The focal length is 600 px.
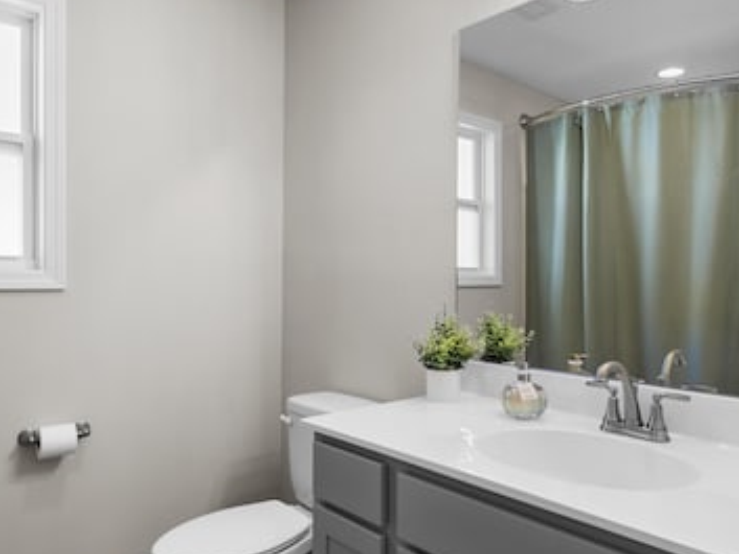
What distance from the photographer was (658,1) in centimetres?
146

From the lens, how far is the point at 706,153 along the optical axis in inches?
54.1

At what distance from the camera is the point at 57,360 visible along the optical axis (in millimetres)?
2178

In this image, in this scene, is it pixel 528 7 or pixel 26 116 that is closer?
pixel 528 7

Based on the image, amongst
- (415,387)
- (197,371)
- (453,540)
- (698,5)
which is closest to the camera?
(453,540)

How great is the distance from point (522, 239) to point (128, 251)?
4.83ft

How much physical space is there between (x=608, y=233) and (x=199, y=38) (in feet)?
6.01

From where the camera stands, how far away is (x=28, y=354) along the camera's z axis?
2123 millimetres

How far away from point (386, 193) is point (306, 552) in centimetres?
126

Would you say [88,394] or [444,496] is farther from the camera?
[88,394]

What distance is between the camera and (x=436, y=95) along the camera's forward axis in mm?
2013

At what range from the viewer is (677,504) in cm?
96

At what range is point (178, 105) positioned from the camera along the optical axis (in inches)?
96.7

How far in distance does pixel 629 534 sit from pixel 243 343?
1.99 metres

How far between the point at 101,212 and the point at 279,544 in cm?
134

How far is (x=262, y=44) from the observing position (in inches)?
107

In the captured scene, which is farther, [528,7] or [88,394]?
[88,394]

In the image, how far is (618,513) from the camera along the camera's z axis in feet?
3.03

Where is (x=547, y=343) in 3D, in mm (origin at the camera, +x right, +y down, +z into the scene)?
(526, 197, 1711)

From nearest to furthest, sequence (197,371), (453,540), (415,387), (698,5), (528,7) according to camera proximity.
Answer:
(453,540), (698,5), (528,7), (415,387), (197,371)

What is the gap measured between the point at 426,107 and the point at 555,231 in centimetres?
65

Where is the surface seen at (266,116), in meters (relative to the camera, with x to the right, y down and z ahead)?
(-0.45, -0.71, 2.72)

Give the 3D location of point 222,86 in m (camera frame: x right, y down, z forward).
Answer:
(-0.60, -0.79, 2.57)
